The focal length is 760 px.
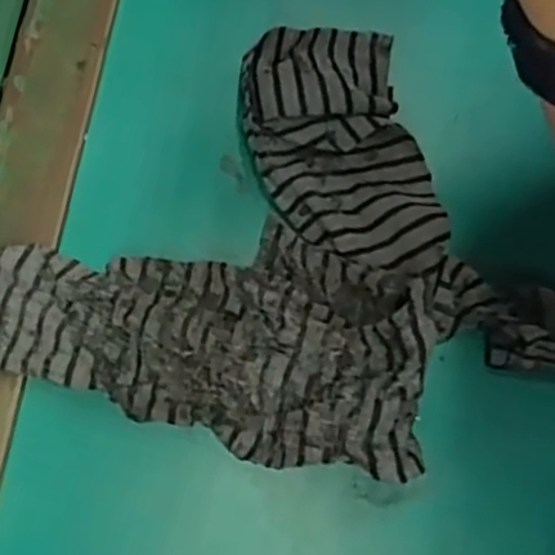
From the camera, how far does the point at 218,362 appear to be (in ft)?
1.143

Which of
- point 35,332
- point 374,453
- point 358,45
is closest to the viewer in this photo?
point 374,453

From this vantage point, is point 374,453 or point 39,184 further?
point 39,184

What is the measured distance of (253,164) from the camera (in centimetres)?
38.2

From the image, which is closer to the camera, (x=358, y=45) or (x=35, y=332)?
(x=35, y=332)

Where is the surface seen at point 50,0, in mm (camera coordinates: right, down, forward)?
(-125, -152, 401)

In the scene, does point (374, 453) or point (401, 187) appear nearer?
point (374, 453)

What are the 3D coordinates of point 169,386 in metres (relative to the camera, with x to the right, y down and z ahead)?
(-0.051, 0.052, 0.363)

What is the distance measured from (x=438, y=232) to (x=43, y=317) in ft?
0.630

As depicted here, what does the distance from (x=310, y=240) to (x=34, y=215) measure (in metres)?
0.141

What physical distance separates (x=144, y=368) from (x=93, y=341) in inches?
1.10

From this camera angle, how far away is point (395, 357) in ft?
1.112

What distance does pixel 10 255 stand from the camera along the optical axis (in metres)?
0.367

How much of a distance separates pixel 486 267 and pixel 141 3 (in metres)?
0.278

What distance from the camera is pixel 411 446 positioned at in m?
0.334

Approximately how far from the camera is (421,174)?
394 millimetres

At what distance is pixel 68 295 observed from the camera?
365 mm

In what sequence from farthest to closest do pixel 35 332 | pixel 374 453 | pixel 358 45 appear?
pixel 358 45 → pixel 35 332 → pixel 374 453

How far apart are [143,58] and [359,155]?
0.662 feet

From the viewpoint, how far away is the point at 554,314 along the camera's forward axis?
369 mm

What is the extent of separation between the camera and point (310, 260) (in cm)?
37.8

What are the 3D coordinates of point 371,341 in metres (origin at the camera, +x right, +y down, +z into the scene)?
(0.042, 0.029, 0.352)
